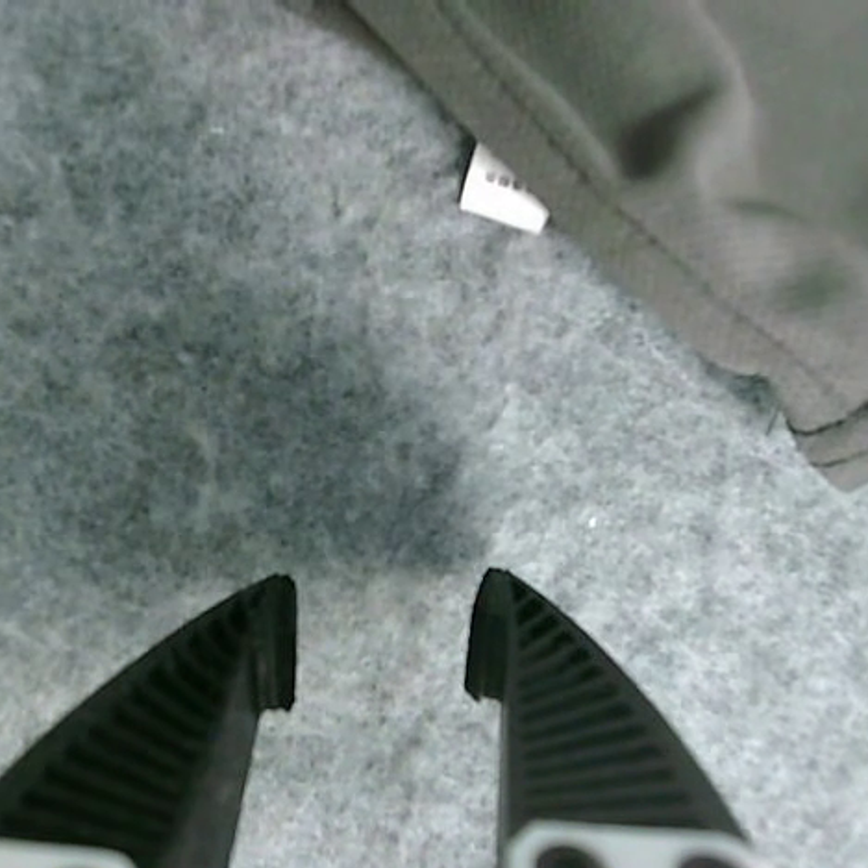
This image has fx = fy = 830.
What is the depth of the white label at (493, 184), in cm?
13.5
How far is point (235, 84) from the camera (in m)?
0.135
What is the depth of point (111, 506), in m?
0.133
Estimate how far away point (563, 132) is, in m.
0.133
